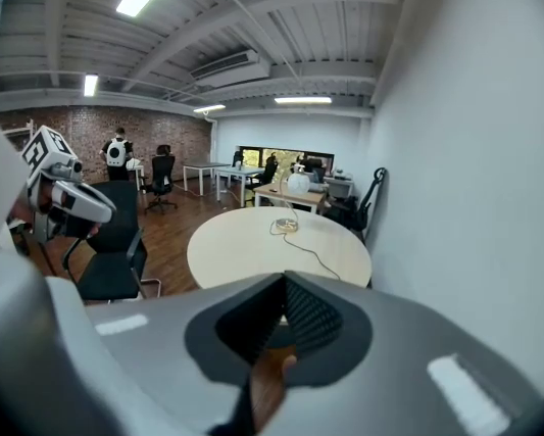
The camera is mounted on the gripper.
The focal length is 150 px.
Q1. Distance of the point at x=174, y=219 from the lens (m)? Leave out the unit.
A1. 2.52

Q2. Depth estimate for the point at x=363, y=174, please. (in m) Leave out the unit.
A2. 2.98

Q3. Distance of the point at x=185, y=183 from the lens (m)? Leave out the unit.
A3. 3.92

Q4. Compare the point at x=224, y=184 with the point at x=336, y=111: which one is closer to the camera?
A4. point at x=336, y=111

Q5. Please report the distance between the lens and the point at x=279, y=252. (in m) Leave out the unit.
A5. 0.74

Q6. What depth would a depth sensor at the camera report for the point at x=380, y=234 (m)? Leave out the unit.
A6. 1.41

